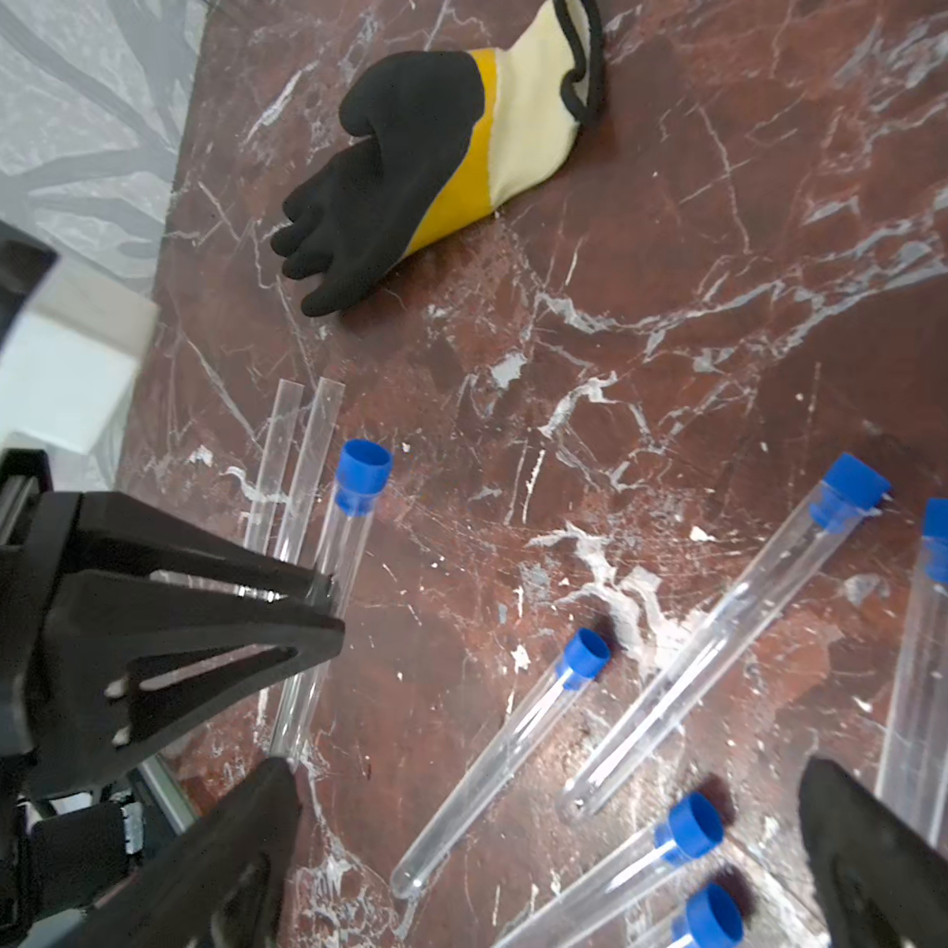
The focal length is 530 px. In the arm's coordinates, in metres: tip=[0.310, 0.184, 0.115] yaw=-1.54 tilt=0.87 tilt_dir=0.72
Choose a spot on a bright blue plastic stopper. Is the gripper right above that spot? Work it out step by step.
Bright blue plastic stopper: pixel (853, 485)
Spot straight below the gripper: (737, 684)
Offset right in the image ≈ 0.041 m
Offset up in the image ≈ 0.058 m
Image right, in the arm's axes = (cos(yaw), sin(yaw)) = (cos(-1.54), sin(-1.54)) = (0.031, -1.000)
Image up, in the arm's axes = (-sin(yaw), cos(yaw)) = (1.000, 0.031)
Move = offset right · image right + offset up · image up = 0.041 · (0.031, -1.000) + 0.058 · (1.000, 0.031) = (0.059, -0.039) m
Goal = tip + move = (0.310, 0.184) + (0.059, -0.039) = (0.369, 0.145) m
Length of the move = √(0.059² + (-0.039)²) = 0.071 m
Lined up (within 0.02 m)? 0.071 ≥ 0.02, so no
